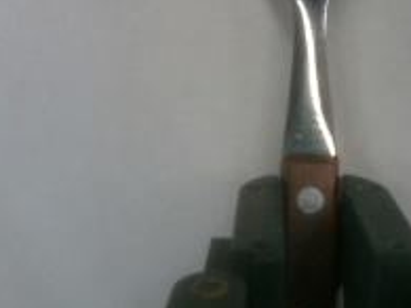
### please estimate depth for the spot at [140, 182]
[a] 3.7 cm [b] 2.0 cm [c] 6.9 cm [d] 12.7 cm
d

### Give me the range from the camera to the spot at [361, 189].
[a] 8.7 cm [b] 4.4 cm
a

### What is the depth value of the fork at [308, 87]?
[a] 5.5 cm [b] 9.3 cm [c] 15.8 cm
b

### The spot at [334, 251] closer than 10 cm to the lens?
[a] No [b] Yes
b

